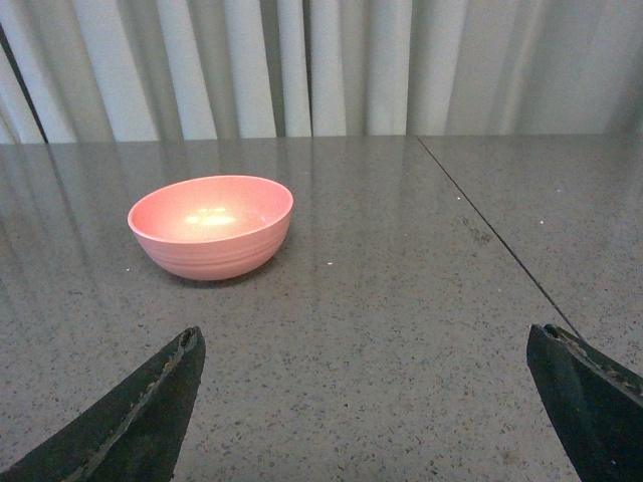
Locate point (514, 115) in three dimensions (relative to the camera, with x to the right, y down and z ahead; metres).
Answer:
(0.353, -0.238, 0.727)

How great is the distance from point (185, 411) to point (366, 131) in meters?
0.70

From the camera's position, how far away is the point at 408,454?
0.20 metres

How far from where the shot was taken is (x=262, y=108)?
68.3cm

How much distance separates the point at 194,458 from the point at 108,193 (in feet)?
1.35

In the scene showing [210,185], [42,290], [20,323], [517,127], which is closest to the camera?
[20,323]

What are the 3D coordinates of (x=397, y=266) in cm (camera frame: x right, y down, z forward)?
(6.7, 1.8, 35.4)

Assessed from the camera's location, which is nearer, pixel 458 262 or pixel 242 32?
pixel 458 262

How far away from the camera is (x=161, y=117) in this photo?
27.81 inches

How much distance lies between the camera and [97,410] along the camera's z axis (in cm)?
7.1

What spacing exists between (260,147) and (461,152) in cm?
33.1

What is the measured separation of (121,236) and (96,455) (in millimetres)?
389

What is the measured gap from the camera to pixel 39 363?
0.26m

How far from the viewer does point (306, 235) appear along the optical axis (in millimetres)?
404

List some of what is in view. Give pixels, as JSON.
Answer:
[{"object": "bowl", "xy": [211, 236]}]

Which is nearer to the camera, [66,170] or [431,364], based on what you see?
[431,364]

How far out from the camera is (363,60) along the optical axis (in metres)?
0.67

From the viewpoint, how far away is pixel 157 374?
0.265ft
